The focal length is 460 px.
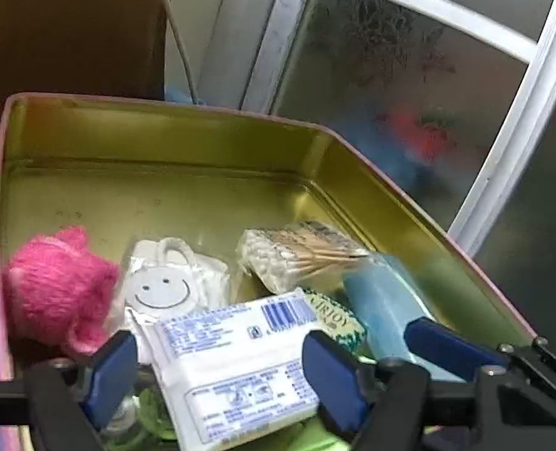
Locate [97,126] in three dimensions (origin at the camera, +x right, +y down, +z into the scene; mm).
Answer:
(-144, -80, 344)

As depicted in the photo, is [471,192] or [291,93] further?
[291,93]

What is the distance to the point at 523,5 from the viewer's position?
375 millimetres

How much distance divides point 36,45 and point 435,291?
0.395 m

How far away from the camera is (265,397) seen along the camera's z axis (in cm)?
19.7

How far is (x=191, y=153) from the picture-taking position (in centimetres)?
40.4

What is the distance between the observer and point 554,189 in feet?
1.242

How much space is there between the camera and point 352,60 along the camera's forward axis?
1.702 feet

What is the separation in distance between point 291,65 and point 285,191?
0.215m

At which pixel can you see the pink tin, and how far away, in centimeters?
(155, 155), 38.7 centimeters

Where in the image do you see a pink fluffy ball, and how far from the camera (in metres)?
(59, 291), 0.180 metres

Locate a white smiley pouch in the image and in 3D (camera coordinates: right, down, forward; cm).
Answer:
(164, 288), at (-6.4, 3.6, 25.5)

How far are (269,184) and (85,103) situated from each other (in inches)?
7.53

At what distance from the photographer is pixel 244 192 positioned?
417 mm

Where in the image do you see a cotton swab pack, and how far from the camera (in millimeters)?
[301, 254], 295 millimeters

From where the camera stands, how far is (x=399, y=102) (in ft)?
1.630

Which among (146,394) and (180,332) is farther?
(180,332)

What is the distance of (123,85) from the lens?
45.6 centimetres

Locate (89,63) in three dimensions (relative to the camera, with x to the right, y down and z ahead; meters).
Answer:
(-0.182, -0.160, 0.403)

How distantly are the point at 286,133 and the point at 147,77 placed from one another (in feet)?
0.581

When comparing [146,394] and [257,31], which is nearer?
[146,394]

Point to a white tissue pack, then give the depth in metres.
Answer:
(239, 362), 0.206 metres
